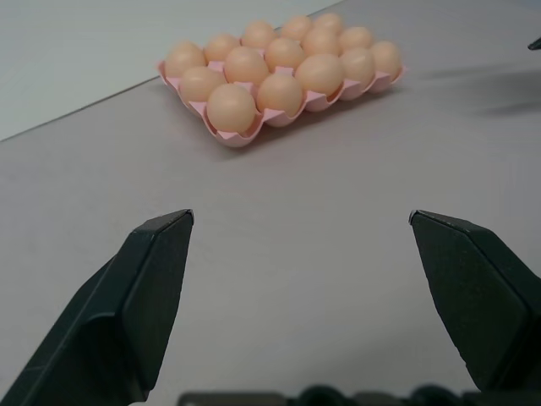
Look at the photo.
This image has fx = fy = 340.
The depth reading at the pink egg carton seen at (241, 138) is 25.9cm.
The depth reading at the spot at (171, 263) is 8.1cm.
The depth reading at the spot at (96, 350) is 5.9cm.
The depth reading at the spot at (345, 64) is 30.4cm.
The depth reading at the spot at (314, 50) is 32.7cm.
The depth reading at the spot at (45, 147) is 26.4cm.
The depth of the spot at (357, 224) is 23.3cm.
